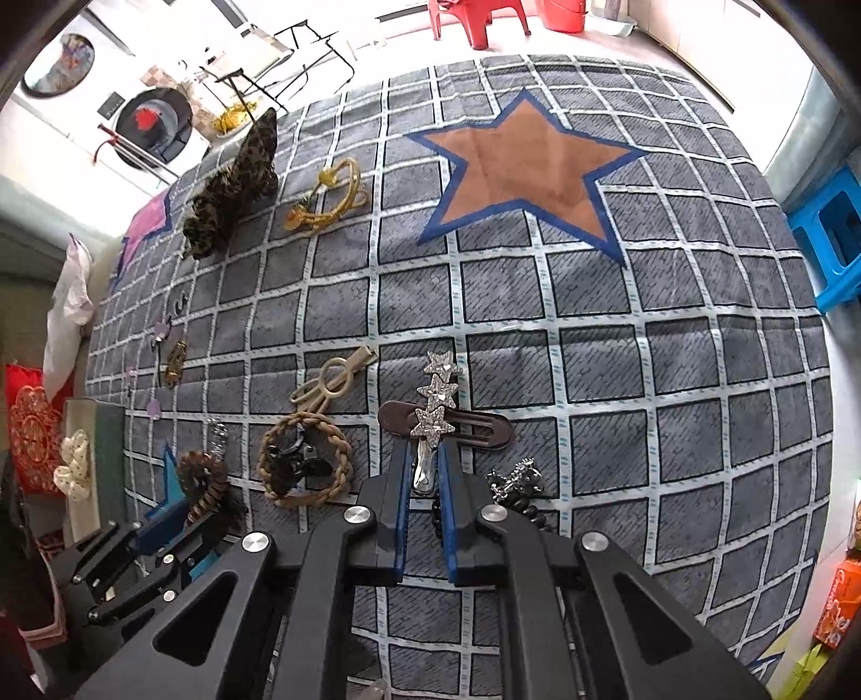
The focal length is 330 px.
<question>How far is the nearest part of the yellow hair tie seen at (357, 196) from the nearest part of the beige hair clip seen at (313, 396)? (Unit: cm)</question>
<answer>about 8.8 cm</answer>
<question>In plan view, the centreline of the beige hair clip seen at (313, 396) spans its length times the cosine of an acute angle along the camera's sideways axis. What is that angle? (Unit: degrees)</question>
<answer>about 35°</answer>
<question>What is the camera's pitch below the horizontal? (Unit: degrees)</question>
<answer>about 69°</answer>
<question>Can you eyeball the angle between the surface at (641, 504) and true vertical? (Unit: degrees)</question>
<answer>about 90°</answer>
